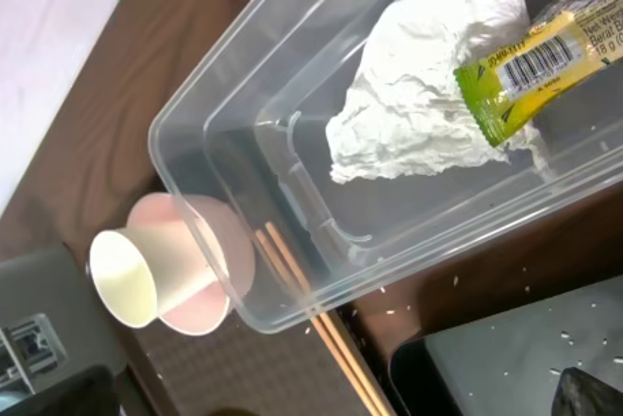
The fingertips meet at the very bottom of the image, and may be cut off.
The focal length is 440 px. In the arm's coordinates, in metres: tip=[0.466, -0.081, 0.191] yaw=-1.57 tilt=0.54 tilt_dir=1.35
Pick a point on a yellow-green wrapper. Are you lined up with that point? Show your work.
Yellow-green wrapper: pixel (566, 48)
Where the gripper would land: (500, 214)
Offset right in the image ≈ 0.024 m
Offset up in the image ≈ 0.083 m
Image right, in the arm's axes = (cos(yaw), sin(yaw)) = (cos(-1.57), sin(-1.57)) = (0.001, -1.000)
Image up, in the arm's axes = (-sin(yaw), cos(yaw)) = (1.000, 0.001)
Move = offset right × image right + offset up × image up = 0.024 × (0.001, -1.000) + 0.083 × (1.000, 0.001) = (0.083, -0.024) m
Target = tip + move = (0.466, -0.081) + (0.083, -0.024) = (0.549, -0.105) m
Distance to move = √(0.083² + (-0.024)²) = 0.086 m
Lined up (within 0.02 m)? 0.086 ≥ 0.02, so no
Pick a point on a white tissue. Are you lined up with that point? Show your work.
White tissue: pixel (423, 96)
Where the gripper would land: (500, 214)
Offset right in the image ≈ -0.043 m
Offset up in the image ≈ 0.064 m
Image right, in the arm's axes = (cos(yaw), sin(yaw)) = (cos(-1.57), sin(-1.57)) = (0.001, -1.000)
Image up, in the arm's axes = (-sin(yaw), cos(yaw)) = (1.000, 0.001)
Move = offset right × image right + offset up × image up = -0.043 × (0.001, -1.000) + 0.064 × (1.000, 0.001) = (0.064, 0.043) m
Target = tip + move = (0.466, -0.081) + (0.064, 0.043) = (0.530, -0.038) m
Distance to move = √(0.064² + 0.043²) = 0.077 m
Lined up (within 0.02 m)? 0.077 ≥ 0.02, so no
